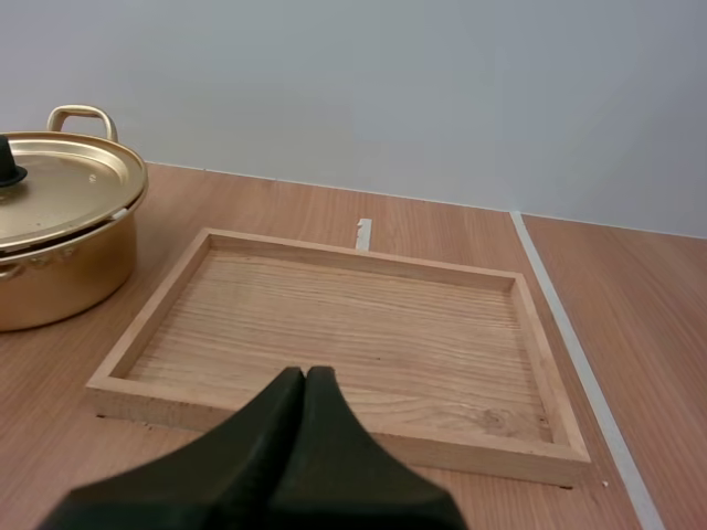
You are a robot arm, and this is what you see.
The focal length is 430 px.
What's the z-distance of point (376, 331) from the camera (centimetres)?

About 29.3 centimetres

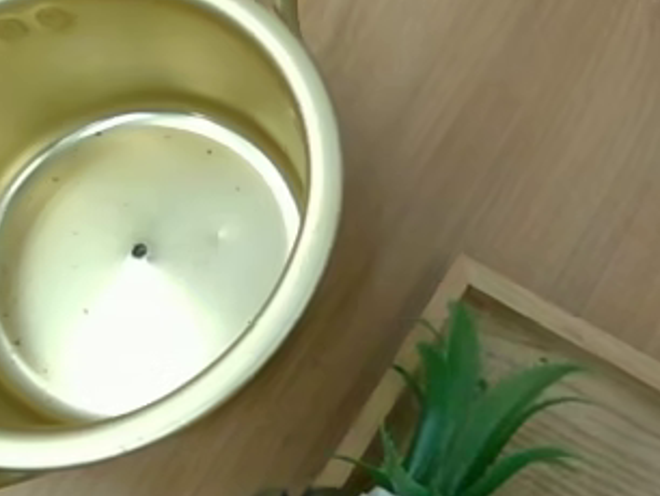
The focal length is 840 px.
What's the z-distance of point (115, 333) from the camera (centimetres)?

About 30.8 centimetres

